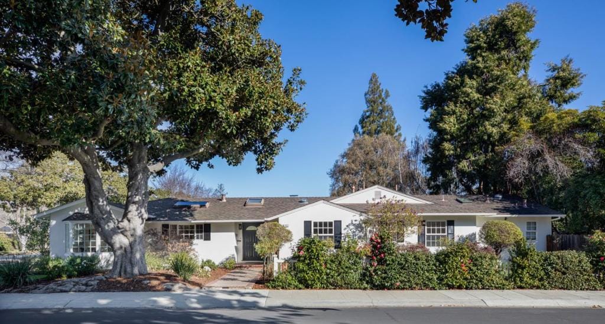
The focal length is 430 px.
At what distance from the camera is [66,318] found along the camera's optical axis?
1010cm

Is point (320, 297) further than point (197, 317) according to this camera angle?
Yes

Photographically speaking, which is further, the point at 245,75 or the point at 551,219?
the point at 551,219

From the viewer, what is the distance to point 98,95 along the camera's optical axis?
34.8 ft

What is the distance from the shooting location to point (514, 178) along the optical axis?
1046 inches

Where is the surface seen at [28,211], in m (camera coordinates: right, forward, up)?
(-21.05, 32.66, -3.81)

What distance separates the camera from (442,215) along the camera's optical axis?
72.8 ft

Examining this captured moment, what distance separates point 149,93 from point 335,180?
32.3m

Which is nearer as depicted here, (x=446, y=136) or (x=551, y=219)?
(x=551, y=219)

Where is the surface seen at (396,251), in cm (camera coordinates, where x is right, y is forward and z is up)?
(324, 1473, -309)

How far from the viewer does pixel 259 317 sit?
33.6 ft

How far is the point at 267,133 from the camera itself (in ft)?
54.3

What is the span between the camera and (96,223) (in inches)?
607

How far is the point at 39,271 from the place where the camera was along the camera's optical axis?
53.5 ft

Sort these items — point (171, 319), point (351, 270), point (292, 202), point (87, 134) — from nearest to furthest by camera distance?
point (171, 319)
point (87, 134)
point (351, 270)
point (292, 202)

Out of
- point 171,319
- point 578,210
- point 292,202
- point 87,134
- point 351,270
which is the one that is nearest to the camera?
point 171,319

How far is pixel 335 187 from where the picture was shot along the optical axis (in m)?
42.9

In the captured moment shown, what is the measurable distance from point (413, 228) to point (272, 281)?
942 centimetres

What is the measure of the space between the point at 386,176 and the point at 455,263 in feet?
85.0

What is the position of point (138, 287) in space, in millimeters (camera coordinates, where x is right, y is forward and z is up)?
(-5457, 14172, -4169)

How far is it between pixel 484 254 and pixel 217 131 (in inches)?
399

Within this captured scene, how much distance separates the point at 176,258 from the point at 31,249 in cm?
2064

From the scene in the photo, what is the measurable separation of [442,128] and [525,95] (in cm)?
574
